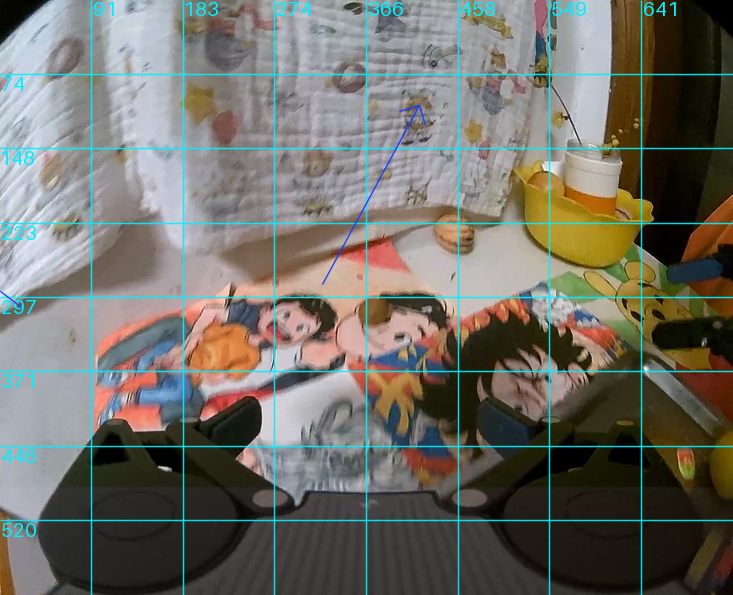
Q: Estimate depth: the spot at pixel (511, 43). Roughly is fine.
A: 0.28 meters
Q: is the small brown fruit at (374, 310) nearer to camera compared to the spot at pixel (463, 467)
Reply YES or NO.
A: NO
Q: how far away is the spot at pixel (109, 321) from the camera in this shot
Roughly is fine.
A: 0.29 meters
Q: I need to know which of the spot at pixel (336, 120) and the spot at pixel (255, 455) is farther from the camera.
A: the spot at pixel (336, 120)
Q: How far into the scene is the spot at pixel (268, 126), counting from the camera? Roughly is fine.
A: 0.24 meters
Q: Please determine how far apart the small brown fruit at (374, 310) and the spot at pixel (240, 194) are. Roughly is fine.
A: 0.16 meters
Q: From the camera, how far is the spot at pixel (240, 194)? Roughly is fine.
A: 0.25 meters
